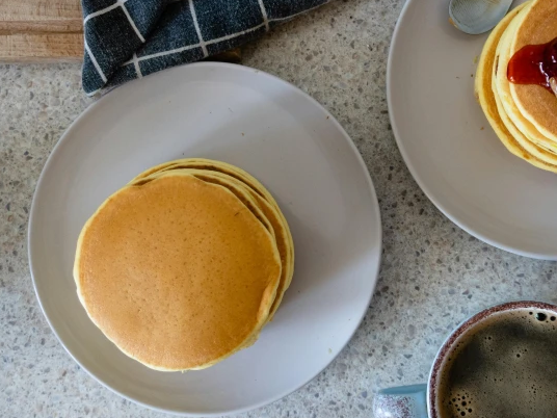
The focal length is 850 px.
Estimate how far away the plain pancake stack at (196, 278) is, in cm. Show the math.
Opposite edges: (72, 268), (293, 267)
Physical span ≈ 11.1 cm
Apparent span = sqrt((293 - 72)^2 + (268 - 267)^2) = 221 px
Distance = focal length * physical span / apparent span = 850 * 11.1 / 221 = 42.7 cm
